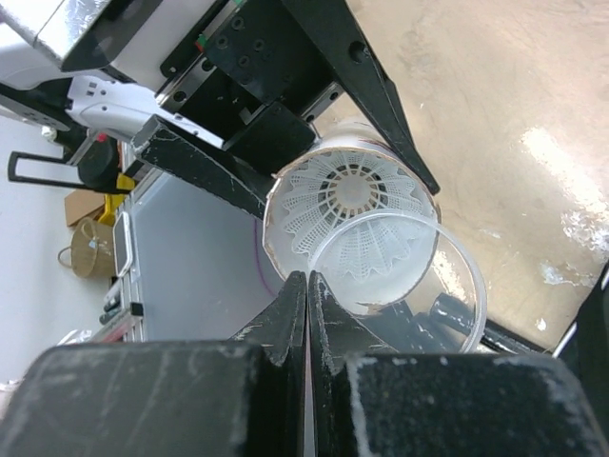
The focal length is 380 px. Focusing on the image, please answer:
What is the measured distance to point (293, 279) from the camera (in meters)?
0.132

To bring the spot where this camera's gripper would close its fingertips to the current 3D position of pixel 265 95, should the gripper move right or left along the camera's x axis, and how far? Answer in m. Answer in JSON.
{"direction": "left", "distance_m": 0.022}

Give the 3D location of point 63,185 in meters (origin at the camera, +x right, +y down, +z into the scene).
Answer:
(-1.156, -0.228, 1.721)

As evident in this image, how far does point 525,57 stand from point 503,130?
0.089 metres

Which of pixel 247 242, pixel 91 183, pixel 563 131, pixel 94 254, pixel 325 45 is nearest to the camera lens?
pixel 325 45

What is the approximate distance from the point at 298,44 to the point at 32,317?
2.533 metres

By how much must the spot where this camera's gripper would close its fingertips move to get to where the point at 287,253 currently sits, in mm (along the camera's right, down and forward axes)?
(-11, -8, 42)

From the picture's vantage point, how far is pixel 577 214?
1.142 ft

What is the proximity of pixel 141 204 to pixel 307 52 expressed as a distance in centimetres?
81.5

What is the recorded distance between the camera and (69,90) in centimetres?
42.5

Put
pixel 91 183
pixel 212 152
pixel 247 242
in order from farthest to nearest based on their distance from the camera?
pixel 91 183 > pixel 247 242 > pixel 212 152

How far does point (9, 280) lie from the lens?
82.14 inches

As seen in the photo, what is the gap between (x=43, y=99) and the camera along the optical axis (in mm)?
415

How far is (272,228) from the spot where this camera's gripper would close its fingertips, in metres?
0.046

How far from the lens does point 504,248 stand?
14.94 inches

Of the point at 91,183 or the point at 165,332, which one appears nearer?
the point at 165,332

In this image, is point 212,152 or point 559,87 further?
point 559,87

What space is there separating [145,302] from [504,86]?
73.3 centimetres

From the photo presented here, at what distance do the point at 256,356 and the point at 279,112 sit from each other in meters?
0.185

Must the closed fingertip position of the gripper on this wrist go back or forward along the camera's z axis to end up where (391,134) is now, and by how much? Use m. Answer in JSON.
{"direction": "forward", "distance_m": 0.030}

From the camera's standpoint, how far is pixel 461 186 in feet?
1.391

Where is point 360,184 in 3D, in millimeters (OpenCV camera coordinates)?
(25, -26, 192)

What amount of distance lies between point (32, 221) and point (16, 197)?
18.0 cm

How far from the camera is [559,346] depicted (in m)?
0.301

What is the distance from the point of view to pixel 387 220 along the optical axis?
0.598ft

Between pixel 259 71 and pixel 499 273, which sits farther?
pixel 499 273

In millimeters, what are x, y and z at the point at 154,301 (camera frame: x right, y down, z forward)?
(-318, 135, 752)
